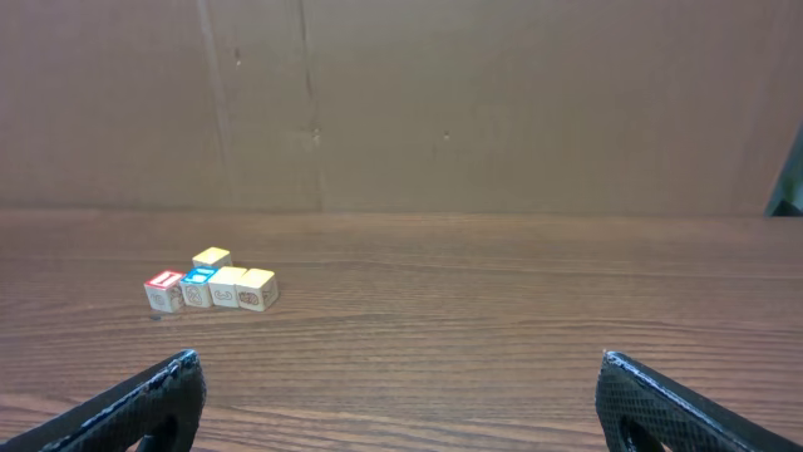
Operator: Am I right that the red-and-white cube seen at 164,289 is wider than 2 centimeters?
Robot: Yes.
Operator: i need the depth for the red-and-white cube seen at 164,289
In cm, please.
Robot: Approx. 41.0 centimeters.
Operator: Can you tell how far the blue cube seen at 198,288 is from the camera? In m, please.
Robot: Approx. 0.417 meters.
